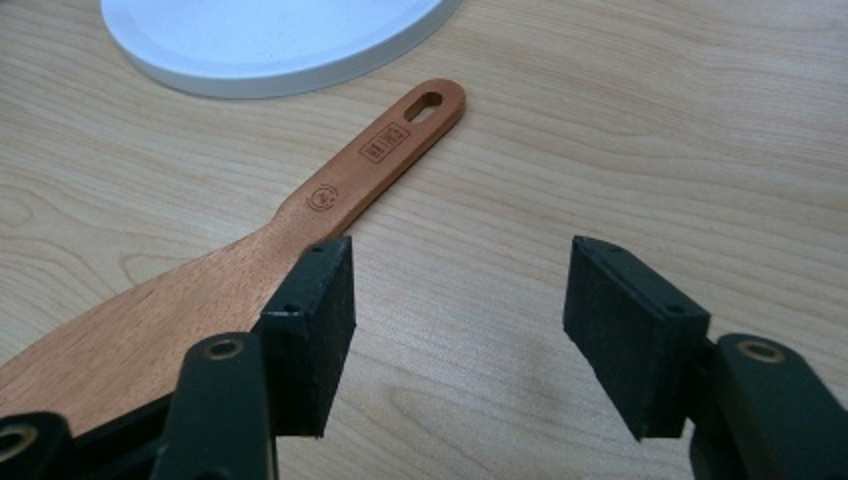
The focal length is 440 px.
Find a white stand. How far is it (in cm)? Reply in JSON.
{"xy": [231, 49], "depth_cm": 20.6}
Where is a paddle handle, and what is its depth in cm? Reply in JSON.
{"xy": [319, 211], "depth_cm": 15.9}
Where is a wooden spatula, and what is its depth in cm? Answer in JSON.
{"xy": [101, 367], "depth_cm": 14.0}
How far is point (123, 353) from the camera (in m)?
0.14
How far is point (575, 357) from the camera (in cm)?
13.6
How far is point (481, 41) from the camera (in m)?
0.21
